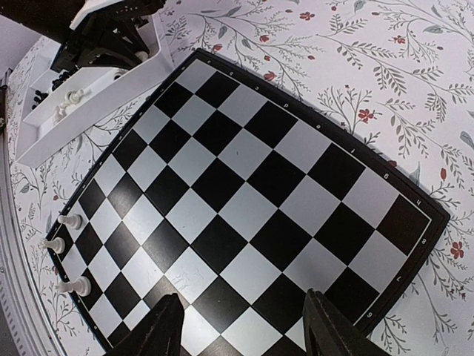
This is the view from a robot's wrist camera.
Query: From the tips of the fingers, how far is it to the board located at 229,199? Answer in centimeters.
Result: I'd put it at 9.9 centimetres.
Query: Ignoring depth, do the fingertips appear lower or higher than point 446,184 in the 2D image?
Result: In the 2D image, the fingertips appear lower than point 446,184.
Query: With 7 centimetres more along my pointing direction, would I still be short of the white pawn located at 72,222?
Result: Yes.
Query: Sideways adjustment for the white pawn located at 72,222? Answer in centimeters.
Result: For the white pawn located at 72,222: 16.5 centimetres left.
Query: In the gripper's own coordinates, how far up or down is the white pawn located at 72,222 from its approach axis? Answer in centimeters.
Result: In the gripper frame, the vertical correction needed to align with the white pawn located at 72,222 is 4.4 centimetres down.
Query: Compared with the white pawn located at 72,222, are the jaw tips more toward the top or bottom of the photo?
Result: The jaw tips are nearer the bottom of the photo than the white pawn located at 72,222.
